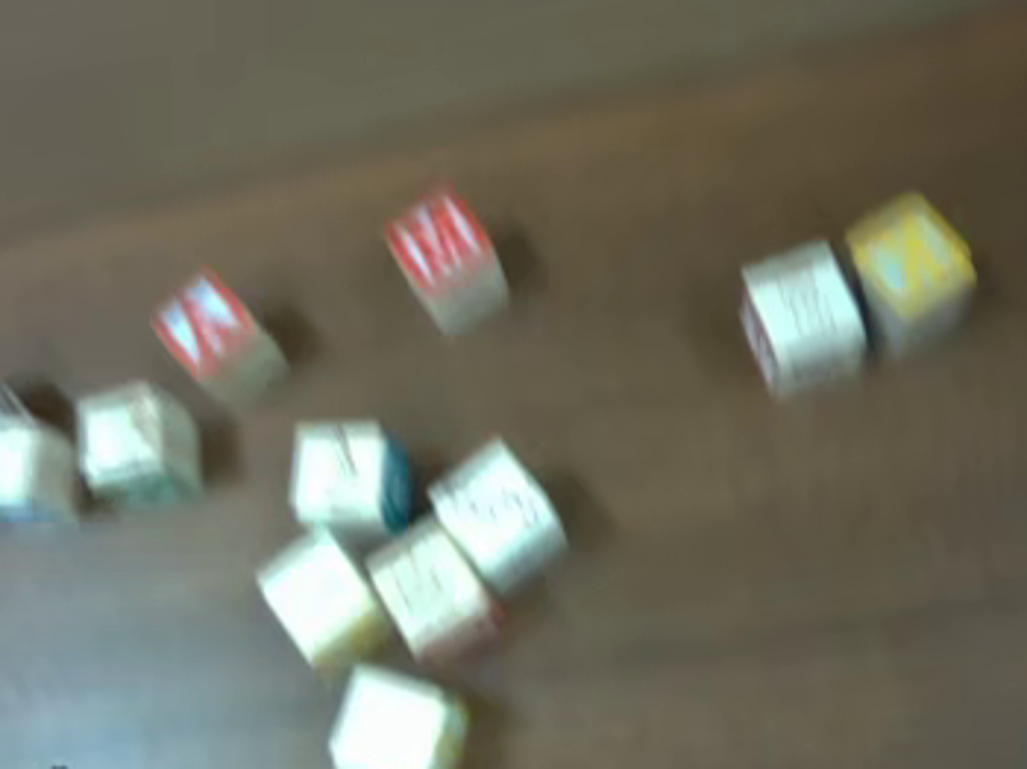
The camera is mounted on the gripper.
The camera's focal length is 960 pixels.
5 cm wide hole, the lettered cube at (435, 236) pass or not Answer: yes
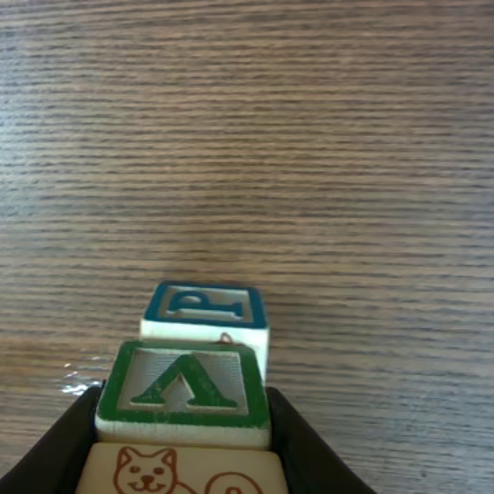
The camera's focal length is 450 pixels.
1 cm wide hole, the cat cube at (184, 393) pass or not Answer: no
